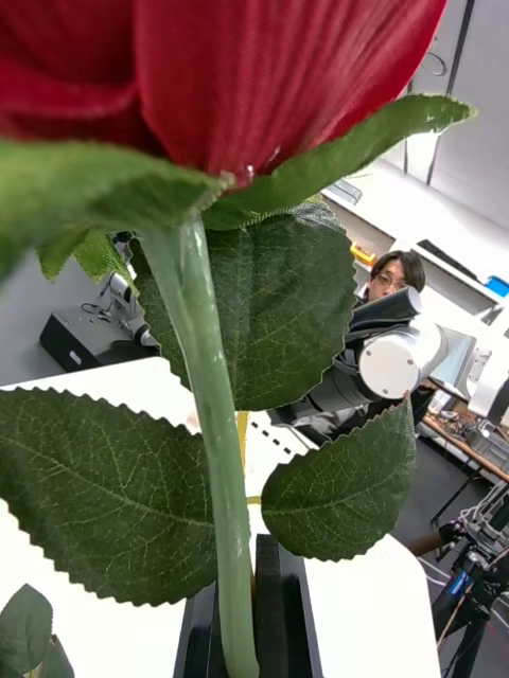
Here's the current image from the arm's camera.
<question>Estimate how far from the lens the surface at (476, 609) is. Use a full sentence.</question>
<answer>The z-distance from the camera to the surface at (476, 609) is 913mm.</answer>
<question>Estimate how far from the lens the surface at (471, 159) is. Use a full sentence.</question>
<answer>The z-distance from the camera to the surface at (471, 159) is 4253mm.</answer>
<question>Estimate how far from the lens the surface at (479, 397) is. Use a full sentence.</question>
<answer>The z-distance from the camera to the surface at (479, 397) is 425mm.</answer>
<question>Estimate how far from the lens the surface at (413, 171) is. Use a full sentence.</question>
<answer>The z-distance from the camera to the surface at (413, 171) is 5393mm.</answer>
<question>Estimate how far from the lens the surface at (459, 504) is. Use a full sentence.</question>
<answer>The z-distance from the camera to the surface at (459, 504) is 3830mm.</answer>
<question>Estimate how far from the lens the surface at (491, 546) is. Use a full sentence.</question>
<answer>The z-distance from the camera to the surface at (491, 546) is 1001mm.</answer>
